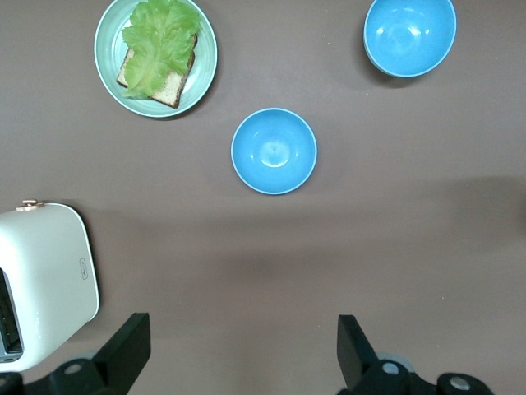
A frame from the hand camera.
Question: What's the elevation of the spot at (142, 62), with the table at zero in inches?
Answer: 1.4 inches.

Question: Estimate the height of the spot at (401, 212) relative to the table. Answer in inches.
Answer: 0.0 inches.

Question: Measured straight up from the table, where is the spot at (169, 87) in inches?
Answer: 0.8 inches.

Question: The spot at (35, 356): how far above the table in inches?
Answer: 5.9 inches.

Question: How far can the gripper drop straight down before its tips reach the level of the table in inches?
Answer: 16.0 inches.

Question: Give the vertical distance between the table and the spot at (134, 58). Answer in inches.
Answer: 1.4 inches.

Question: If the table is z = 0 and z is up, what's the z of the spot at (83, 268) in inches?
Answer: 1.6 inches.

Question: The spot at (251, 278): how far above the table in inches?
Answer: 0.0 inches.

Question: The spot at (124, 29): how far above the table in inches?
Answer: 1.5 inches.

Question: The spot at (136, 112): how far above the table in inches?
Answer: 0.9 inches.

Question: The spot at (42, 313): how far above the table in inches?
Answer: 5.7 inches.

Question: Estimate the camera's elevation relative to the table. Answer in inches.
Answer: 22.0 inches.

